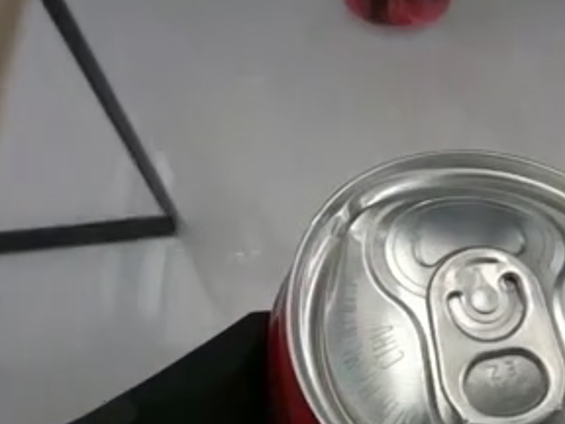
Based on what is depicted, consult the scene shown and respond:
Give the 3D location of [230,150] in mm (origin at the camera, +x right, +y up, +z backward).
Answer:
(-24, 30, -323)

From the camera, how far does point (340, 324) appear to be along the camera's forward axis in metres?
0.084

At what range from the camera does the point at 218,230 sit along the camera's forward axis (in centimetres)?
29.7

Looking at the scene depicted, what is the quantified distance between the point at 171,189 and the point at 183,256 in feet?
0.124

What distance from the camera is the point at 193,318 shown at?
0.902ft

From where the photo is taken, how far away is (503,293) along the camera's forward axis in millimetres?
83

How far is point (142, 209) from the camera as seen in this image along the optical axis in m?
0.311

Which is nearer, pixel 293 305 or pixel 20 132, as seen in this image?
pixel 293 305

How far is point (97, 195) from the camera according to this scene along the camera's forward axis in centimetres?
31.8

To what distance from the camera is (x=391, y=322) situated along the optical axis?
3.28 inches

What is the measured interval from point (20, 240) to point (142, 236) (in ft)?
0.179

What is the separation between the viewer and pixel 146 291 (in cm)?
28.6

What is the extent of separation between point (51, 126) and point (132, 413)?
0.298 m

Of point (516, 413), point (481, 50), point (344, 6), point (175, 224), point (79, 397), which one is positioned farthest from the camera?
point (344, 6)

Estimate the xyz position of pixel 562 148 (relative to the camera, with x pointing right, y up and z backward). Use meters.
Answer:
(0.138, 0.032, -0.297)

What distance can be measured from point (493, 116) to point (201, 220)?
0.504ft

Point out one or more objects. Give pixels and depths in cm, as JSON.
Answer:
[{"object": "red Fanta can", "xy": [477, 320], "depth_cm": 8.1}]

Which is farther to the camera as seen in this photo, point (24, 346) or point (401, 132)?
point (401, 132)
